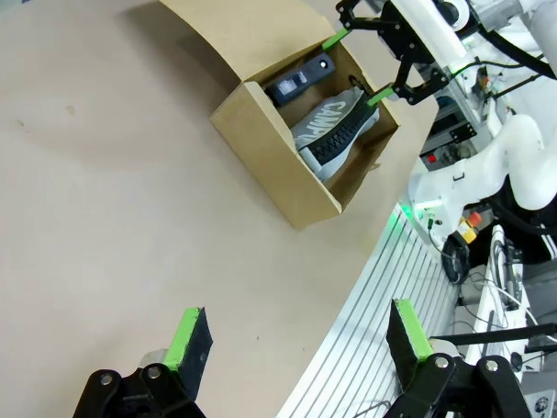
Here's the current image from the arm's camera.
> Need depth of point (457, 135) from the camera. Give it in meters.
1.728
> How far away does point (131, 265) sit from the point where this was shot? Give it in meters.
0.304
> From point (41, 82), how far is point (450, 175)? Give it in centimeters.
86.5
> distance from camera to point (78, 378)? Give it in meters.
0.242
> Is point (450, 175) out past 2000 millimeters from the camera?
no
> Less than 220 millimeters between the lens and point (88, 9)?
no
